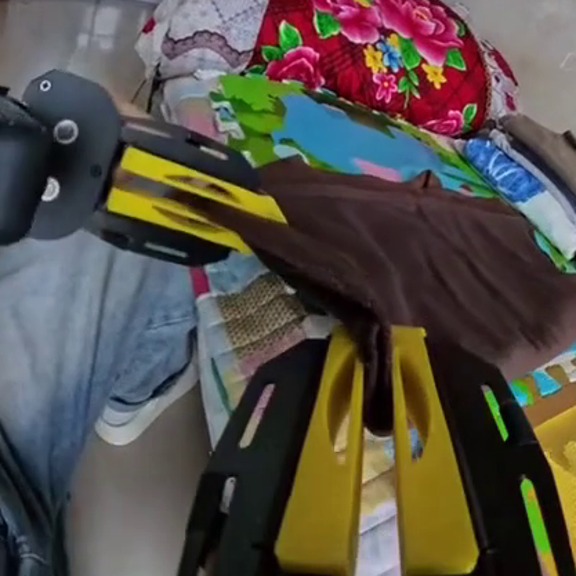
Between the spot at (x=44, y=473) and the spot at (x=477, y=111), which is nearer the lens?
the spot at (x=44, y=473)
what is distance between the spot at (x=154, y=509) and the spot at (x=180, y=491)
No need to be exact.
9 centimetres
The spot at (x=387, y=102) to the spot at (x=178, y=496), how far? No need to be exact.
126 centimetres
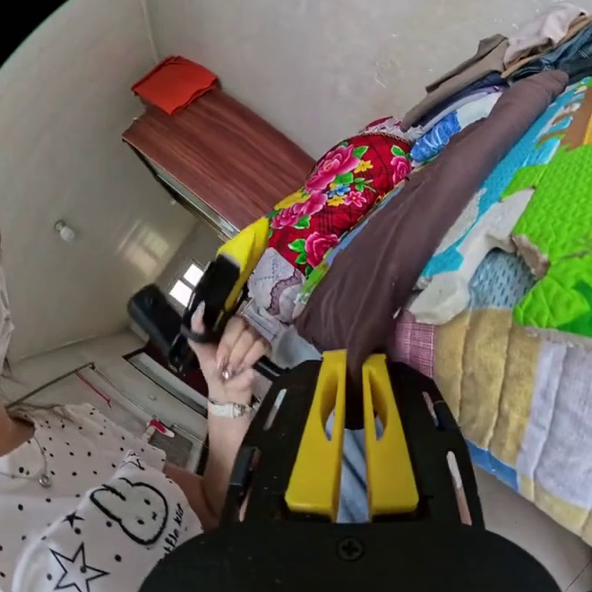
Between the spot at (x=139, y=403) and the spot at (x=361, y=194), which is nearer the lens?
the spot at (x=361, y=194)
what is distance between the spot at (x=141, y=375) and the spot at (x=139, y=403)
No need to be exact.
72 centimetres
The spot at (x=294, y=162) to the spot at (x=361, y=194), how far? No need to be exact.
128 centimetres
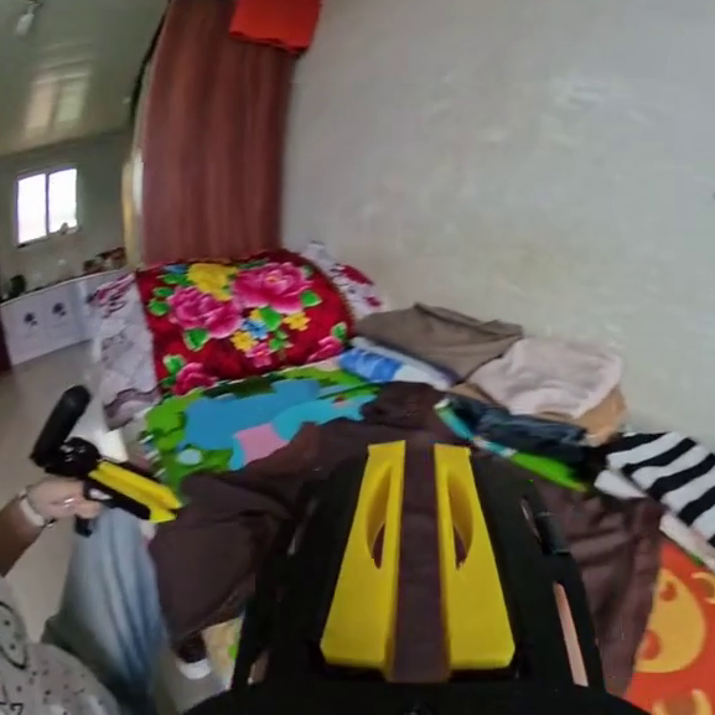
Between the spot at (x=139, y=547) and the spot at (x=130, y=415), which is nearer the lens?
the spot at (x=139, y=547)
what is distance between the spot at (x=379, y=343) and the spot at (x=139, y=547)
No need to be exact.
101 centimetres
The spot at (x=211, y=239) to the spot at (x=112, y=408), how far? No need to be exact.
135 centimetres
